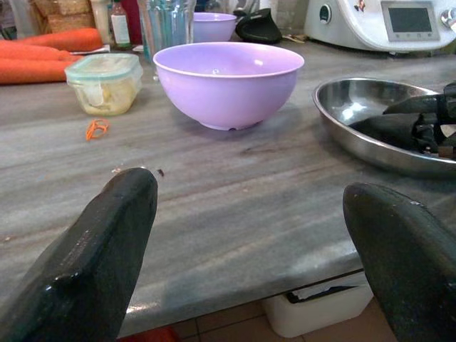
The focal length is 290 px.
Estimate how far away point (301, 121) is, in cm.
29.4
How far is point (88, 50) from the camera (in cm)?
54.3
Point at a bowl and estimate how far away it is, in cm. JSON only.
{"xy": [228, 81], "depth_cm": 21.5}
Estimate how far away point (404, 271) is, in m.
0.07
